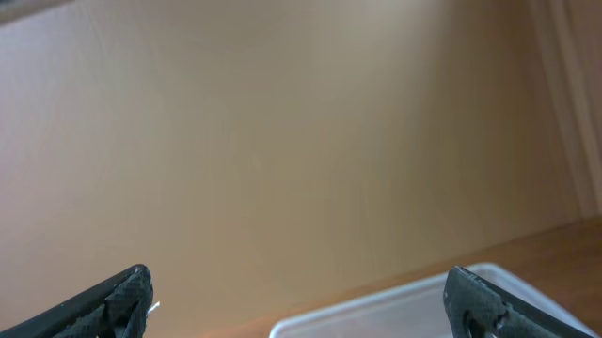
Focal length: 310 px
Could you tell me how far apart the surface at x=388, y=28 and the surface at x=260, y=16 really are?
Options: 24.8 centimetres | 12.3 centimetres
24.8 centimetres
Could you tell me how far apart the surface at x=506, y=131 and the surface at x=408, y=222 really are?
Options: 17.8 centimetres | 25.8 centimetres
25.8 centimetres
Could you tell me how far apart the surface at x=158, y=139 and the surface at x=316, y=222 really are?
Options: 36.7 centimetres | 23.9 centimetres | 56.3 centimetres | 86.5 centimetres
36.7 centimetres
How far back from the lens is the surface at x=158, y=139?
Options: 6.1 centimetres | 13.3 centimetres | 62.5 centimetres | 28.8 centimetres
62.5 centimetres
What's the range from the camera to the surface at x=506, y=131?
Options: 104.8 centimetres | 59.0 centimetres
59.0 centimetres
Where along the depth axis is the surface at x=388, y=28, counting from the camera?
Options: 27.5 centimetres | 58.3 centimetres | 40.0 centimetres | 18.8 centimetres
58.3 centimetres
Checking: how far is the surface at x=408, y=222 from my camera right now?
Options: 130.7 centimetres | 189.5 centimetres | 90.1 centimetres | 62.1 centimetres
62.1 centimetres
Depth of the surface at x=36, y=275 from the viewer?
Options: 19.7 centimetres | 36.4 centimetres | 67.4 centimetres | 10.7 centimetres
67.4 centimetres
